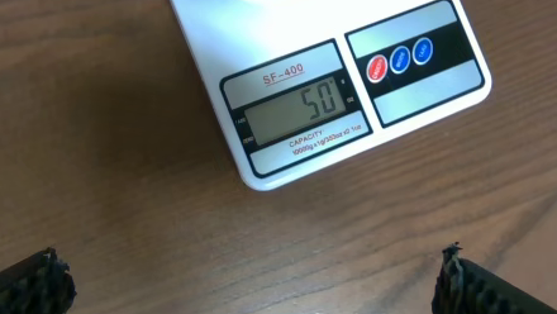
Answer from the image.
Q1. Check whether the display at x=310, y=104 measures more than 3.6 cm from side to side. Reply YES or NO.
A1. NO

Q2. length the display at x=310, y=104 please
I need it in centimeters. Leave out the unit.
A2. 5

